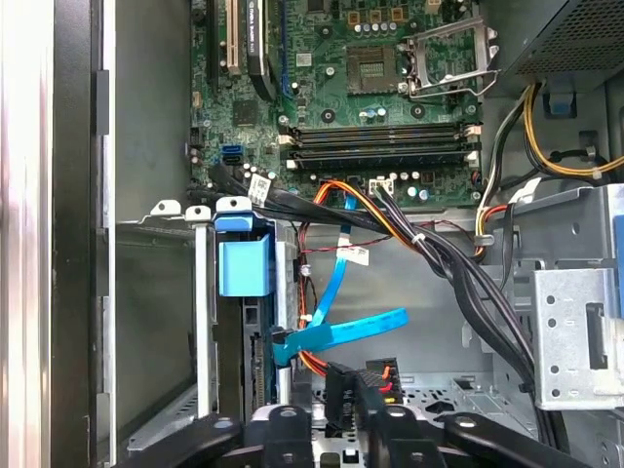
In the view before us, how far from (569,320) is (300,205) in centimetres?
16.0

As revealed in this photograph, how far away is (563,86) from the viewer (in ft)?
1.017

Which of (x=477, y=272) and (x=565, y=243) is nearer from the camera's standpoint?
(x=565, y=243)

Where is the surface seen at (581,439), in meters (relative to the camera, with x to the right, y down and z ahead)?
(0.135, 0.099, 0.190)

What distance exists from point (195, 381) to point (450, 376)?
0.712 ft

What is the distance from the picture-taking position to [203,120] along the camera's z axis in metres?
0.336

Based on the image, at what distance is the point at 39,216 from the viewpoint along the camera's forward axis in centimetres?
17.5

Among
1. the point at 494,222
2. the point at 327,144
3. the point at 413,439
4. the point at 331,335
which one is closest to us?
the point at 413,439

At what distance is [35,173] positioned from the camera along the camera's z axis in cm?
17.6

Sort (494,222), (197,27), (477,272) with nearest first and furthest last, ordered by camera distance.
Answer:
(477,272) → (494,222) → (197,27)

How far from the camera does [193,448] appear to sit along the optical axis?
92 mm

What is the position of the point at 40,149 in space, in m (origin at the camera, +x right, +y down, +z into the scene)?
(-0.125, -0.041, 0.177)

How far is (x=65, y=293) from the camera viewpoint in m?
0.174

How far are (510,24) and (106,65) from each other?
0.264 metres

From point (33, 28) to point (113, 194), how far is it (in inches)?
3.39

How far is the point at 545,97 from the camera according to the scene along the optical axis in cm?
32.2

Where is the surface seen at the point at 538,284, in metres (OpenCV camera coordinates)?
(0.100, 0.020, 0.168)

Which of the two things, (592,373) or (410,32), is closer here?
(592,373)

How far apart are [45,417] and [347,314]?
22.5 cm

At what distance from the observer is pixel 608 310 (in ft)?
0.545

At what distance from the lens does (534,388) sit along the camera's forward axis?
190 mm

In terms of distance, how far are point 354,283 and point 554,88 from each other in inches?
9.01

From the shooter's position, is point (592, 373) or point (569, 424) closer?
point (592, 373)
